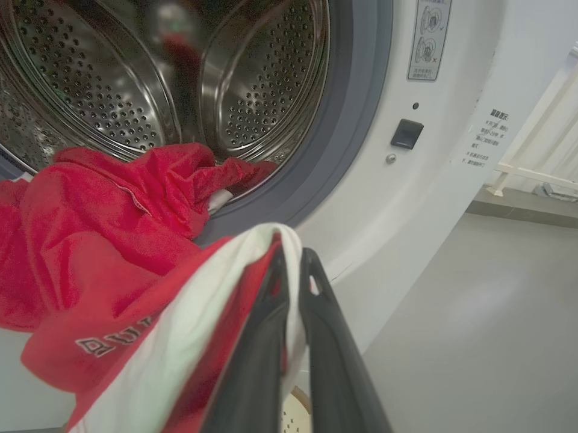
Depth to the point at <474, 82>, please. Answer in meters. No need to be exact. 0.20m.
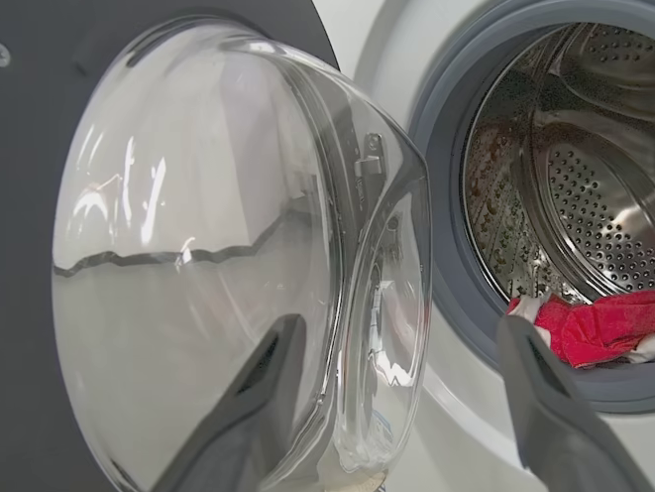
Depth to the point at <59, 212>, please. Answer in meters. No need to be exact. 0.18m.
